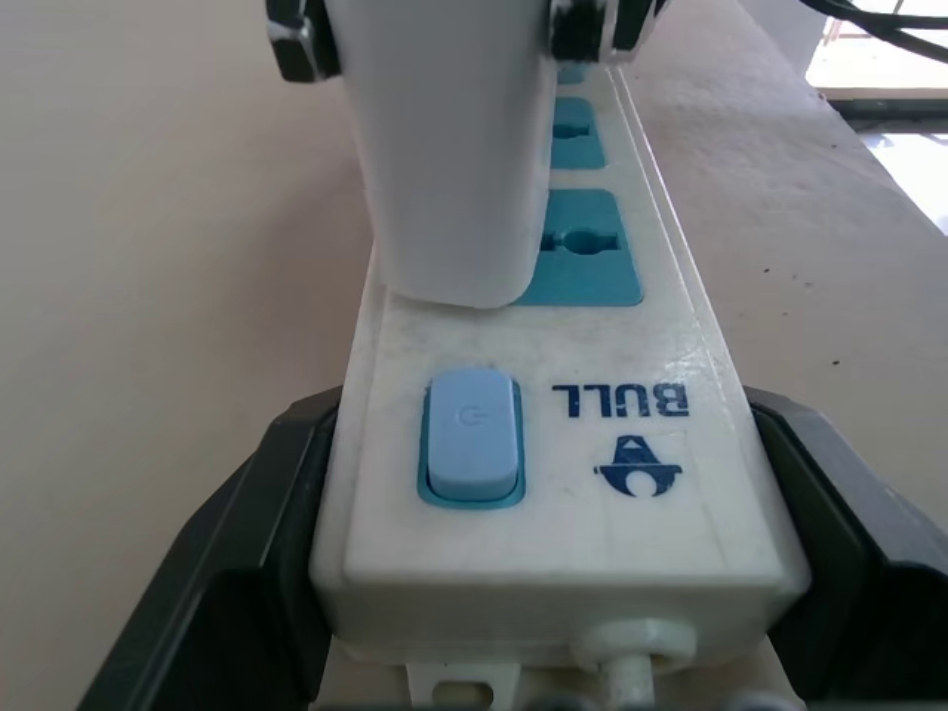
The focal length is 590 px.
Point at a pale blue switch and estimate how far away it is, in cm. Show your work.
Location: (471, 411)
Endpoints: (428, 434), (517, 434)
Apparent size = 517 − 428 = 89 px
True size ≈ 1.1 cm
Distance = focal length × true size / apparent size = 590 × 1.1 / 89 = 7.3 cm
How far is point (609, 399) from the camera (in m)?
0.081
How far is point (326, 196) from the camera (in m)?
0.169
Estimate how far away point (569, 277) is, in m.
0.097
